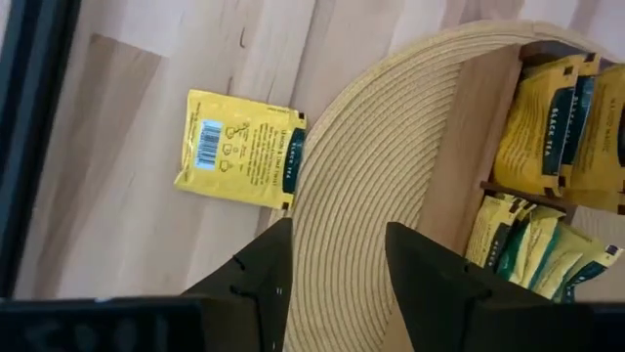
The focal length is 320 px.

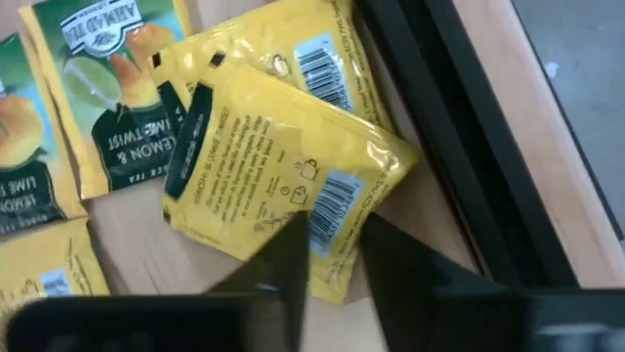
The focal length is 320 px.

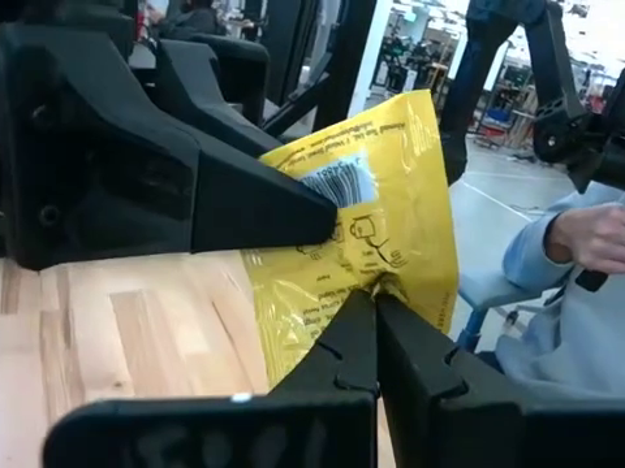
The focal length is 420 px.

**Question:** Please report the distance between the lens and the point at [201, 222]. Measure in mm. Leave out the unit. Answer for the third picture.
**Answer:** 113

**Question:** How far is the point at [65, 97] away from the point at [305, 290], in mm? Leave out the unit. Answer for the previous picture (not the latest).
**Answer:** 107

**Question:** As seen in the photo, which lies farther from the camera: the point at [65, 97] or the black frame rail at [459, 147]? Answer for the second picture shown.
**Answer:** point at [65, 97]

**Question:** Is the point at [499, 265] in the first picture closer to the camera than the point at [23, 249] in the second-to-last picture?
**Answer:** No

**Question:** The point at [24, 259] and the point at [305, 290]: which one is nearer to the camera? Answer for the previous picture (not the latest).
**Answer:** point at [305, 290]

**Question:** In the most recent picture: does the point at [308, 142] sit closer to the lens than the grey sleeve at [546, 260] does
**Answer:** Yes

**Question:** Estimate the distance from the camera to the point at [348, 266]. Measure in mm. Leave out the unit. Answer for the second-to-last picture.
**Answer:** 99

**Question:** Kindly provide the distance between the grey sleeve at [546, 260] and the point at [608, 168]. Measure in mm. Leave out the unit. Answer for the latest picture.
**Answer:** 241

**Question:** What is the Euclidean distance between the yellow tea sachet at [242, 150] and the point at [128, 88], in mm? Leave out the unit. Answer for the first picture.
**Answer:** 77

